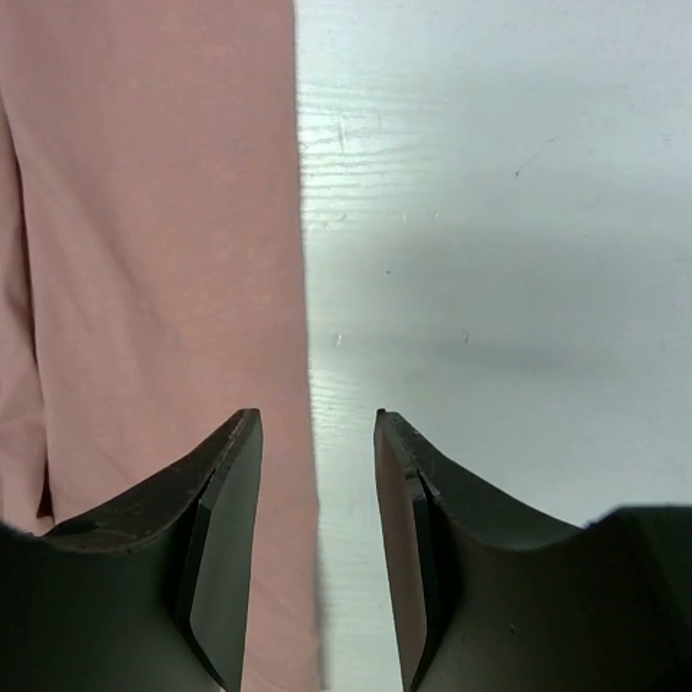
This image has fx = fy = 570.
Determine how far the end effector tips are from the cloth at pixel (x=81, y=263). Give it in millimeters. 145 mm
